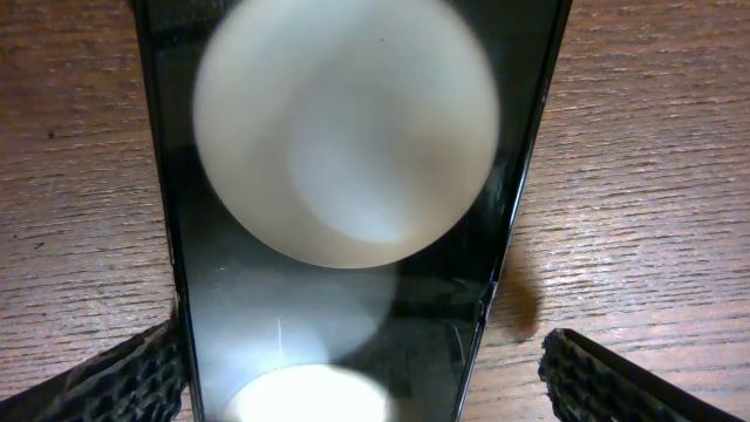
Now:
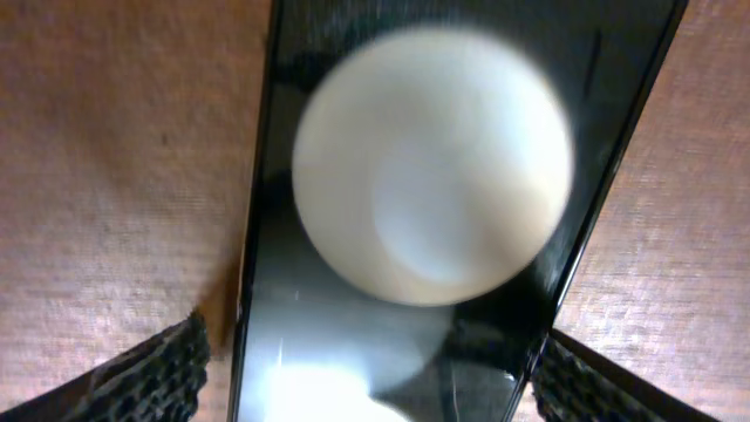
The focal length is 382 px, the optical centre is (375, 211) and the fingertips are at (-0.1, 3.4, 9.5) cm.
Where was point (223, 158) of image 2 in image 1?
[119, 145]
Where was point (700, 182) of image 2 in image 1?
[631, 101]
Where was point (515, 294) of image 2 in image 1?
[459, 241]
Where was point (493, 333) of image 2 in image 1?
[443, 285]
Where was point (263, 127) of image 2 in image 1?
[153, 104]
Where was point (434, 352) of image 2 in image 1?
[386, 312]
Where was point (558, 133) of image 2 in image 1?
[475, 70]
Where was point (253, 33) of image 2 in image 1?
[117, 1]
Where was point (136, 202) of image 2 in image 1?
[38, 203]
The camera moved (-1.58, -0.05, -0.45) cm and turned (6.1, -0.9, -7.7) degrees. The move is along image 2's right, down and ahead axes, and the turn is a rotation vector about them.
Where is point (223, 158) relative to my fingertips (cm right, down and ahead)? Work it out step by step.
In image 1: (119, 145)
Lens distortion: small
Corrected for the turn = (119, 145) rotated by (-6.1, 0.9, 7.7) degrees = (140, 154)
Disparity in x = 140 - 223 = -83 px
Pixels from centre = 140 - 375 = -235 px
Depth = (focal length * move right - pixels from centre * move ahead) / disparity = (382 * (-1.58) - (-235) * (-0.45)) / (-83) = (-603.56 - 105.75) / (-83) = -709.31 / (-83) = 8.5 cm
Right of the camera = (x - centre x) * depth / focal length = (223 - 375) * 8.5 / 382 = -3.4 cm
Down from the camera = (y - centre y) * depth / focal length = (158 - 211) * 8.5 / 382 = -1.2 cm
From the fingertips = (right, down, depth) - fingertips = (-3.4, -1.2, 8.5) - (-0.1, 3.4, 9.5) = (-3.3, -4.6, -1.0) cm
Between the fingers? no
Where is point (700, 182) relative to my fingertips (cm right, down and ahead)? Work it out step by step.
In image 1: (631, 101)
Lens distortion: small
Corrected for the turn = (631, 101) rotated by (-6.1, 0.9, 7.7) degrees = (644, 178)
Disparity in x = 644 - 700 = -56 px
Pixels from centre = 644 - 375 = 269 px
Depth = (focal length * move right - pixels from centre * move ahead) / disparity = (382 * (-1.58) - 269 * (-0.45)) / (-56) = (-603.56 - (-121.05)) / (-56) = -482.51 / (-56) = 8.6 cm
Right of the camera = (x - centre x) * depth / focal length = (700 - 375) * 8.6 / 382 = 7.3 cm
Down from the camera = (y - centre y) * depth / focal length = (182 - 211) * 8.6 / 382 = -0.7 cm
From the fingertips = (right, down, depth) - fingertips = (7.3, -0.7, 8.6) - (-0.1, 3.4, 9.5) = (7.4, -4.1, -0.9) cm
Between the fingers? no
